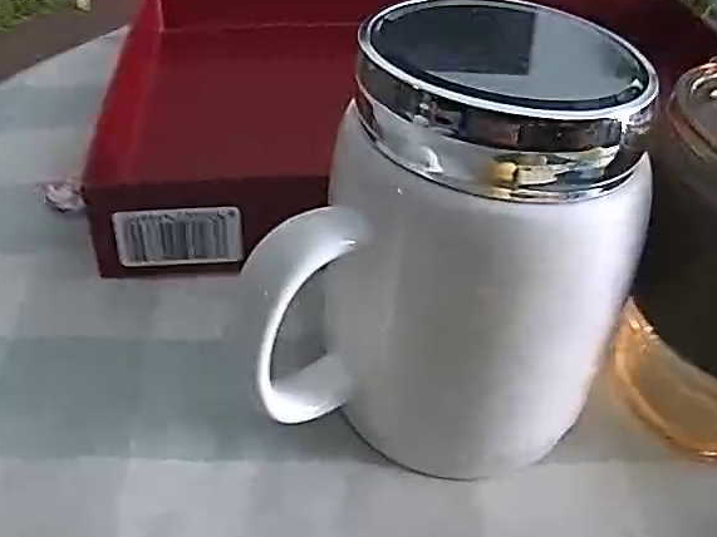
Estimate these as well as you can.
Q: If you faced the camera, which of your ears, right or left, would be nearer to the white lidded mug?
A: left
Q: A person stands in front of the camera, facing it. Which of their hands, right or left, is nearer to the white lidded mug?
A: left
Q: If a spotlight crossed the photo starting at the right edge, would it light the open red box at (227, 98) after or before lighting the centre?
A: after
